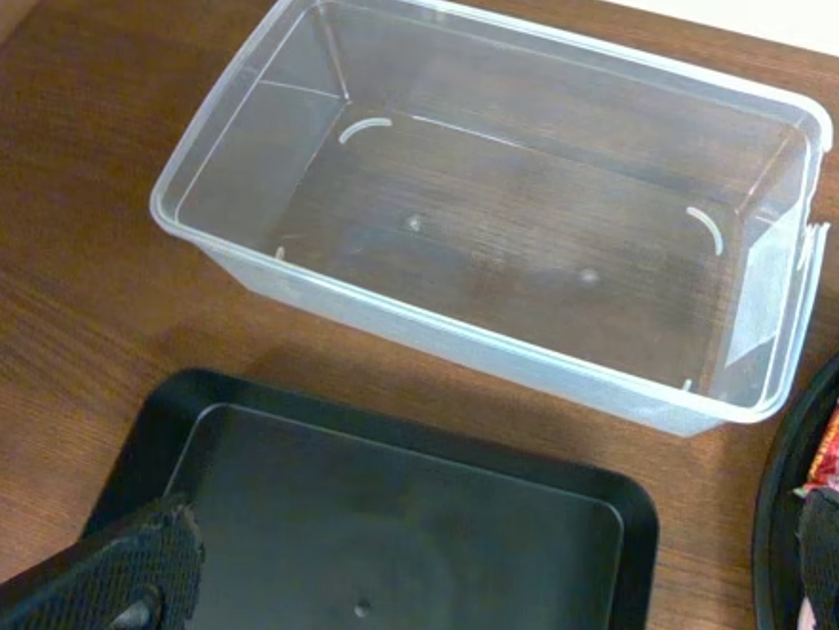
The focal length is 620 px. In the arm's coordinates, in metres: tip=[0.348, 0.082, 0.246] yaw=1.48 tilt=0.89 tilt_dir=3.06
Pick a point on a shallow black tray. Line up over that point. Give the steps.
Shallow black tray: pixel (402, 535)
Going straight down, the gripper lands at: (501, 573)
Offset right in the image ≈ -0.054 m
Offset up in the image ≈ 0.018 m
Image right, in the arm's axes = (cos(yaw), sin(yaw)) = (cos(1.48), sin(1.48)) = (0.091, 0.996)
Image up, in the arm's axes = (-sin(yaw), cos(yaw)) = (-0.996, 0.091)
Move = offset right × image right + offset up × image up = -0.054 × (0.091, 0.996) + 0.018 × (-0.996, 0.091) = (-0.023, -0.052) m
Target = tip + move = (0.348, 0.082) + (-0.023, -0.052) = (0.325, 0.030) m
Length of the move = √((-0.023)² + (-0.052)²) = 0.057 m
Lined up to begin with (within 0.02 m)? 0.057 ≥ 0.02, so no
